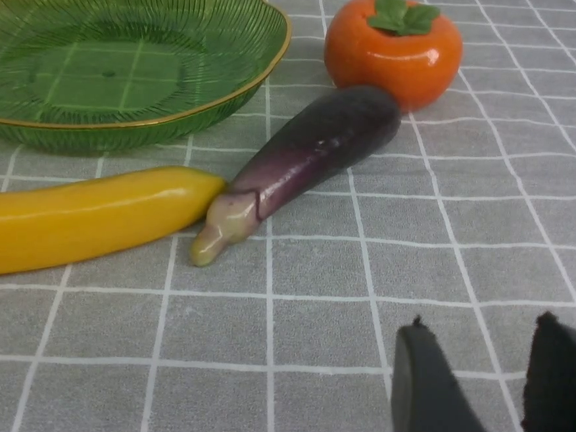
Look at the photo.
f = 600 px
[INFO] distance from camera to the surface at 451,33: 37.7 centimetres
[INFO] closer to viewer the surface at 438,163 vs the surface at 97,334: The surface at 97,334
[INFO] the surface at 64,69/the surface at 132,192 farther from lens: The surface at 64,69
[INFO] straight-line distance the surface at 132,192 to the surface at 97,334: 6.9 centimetres
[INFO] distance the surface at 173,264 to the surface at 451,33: 22.5 centimetres
